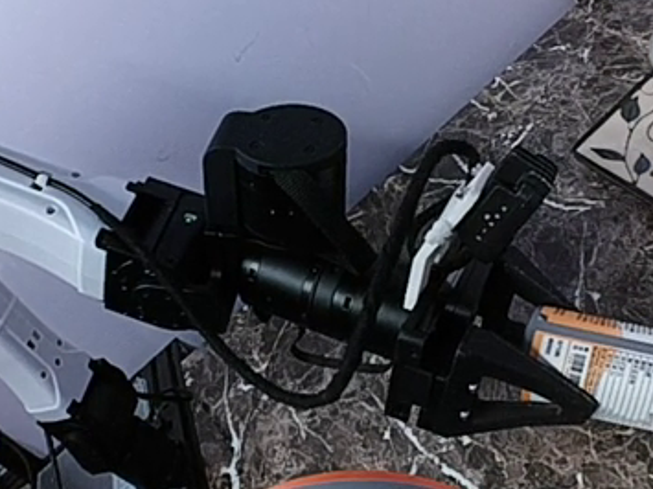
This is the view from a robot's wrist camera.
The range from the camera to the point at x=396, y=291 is 31.9 cm.
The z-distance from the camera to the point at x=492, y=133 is 65.1 cm.
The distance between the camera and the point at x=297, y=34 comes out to 68.7 cm.
